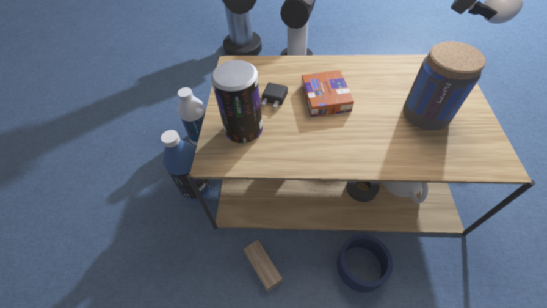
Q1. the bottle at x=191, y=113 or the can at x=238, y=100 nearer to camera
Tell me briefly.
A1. It looks like the can is nearer.

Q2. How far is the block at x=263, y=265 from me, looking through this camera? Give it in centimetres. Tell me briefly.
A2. Around 54.6 centimetres.

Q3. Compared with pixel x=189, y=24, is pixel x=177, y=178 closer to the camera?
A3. Yes

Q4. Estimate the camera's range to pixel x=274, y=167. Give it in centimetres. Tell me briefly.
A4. It's about 45.7 centimetres away.

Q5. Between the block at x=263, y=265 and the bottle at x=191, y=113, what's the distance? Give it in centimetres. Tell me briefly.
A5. 36.4 centimetres

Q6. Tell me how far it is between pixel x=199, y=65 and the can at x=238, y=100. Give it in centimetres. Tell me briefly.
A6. Around 61.5 centimetres.

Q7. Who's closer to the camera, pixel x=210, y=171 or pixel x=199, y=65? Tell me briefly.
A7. Pixel x=210, y=171 sits closer.

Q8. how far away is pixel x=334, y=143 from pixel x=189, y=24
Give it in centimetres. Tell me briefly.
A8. About 88.3 centimetres apart.

